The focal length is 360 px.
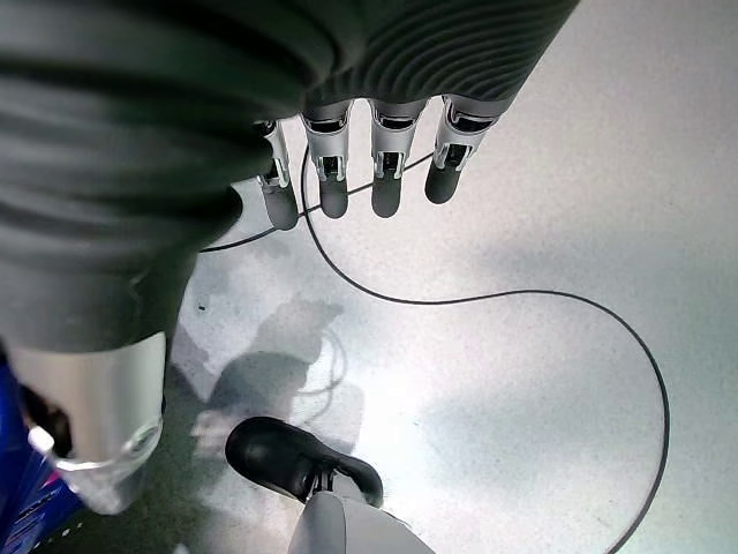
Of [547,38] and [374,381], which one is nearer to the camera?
[547,38]

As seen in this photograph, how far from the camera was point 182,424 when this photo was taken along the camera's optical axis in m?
0.450

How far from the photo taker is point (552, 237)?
20.85 inches

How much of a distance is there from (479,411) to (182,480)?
0.374m

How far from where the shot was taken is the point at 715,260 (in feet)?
1.792

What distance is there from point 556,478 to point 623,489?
88 mm

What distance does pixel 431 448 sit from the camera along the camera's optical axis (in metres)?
0.456

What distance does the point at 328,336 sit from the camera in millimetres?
478

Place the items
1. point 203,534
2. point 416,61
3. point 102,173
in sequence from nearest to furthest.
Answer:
point 102,173 → point 416,61 → point 203,534

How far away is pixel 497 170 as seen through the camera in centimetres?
55.0

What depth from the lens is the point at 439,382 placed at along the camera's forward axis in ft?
1.555

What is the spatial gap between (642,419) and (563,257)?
234 millimetres

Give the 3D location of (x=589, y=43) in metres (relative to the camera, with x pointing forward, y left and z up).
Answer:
(0.623, -0.403, 0.429)

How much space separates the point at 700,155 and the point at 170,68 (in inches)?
31.88

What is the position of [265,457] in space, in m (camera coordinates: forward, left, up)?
(0.407, 0.097, -0.180)

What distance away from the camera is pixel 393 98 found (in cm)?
7.8

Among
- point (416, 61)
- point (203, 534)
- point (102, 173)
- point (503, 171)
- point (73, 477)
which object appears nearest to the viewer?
point (102, 173)

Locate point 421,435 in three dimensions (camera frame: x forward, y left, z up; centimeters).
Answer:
(45.9, -8.6, -17.6)

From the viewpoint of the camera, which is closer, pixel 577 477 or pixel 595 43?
pixel 577 477

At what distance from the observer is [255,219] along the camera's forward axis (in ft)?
1.656

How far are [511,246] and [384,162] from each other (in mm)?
435

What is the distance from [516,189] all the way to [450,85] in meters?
0.528

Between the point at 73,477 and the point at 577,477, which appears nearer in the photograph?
the point at 73,477
